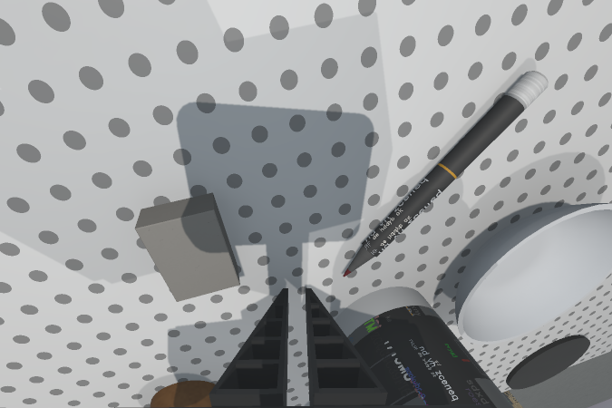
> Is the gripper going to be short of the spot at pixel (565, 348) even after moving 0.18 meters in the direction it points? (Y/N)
N
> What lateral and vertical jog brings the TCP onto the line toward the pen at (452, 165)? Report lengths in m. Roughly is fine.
right: 0.06 meters, up: 0.07 meters
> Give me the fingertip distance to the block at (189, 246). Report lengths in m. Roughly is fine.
0.06 meters
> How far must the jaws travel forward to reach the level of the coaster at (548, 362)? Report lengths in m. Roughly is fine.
0.09 meters
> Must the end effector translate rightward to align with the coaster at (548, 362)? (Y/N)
Y
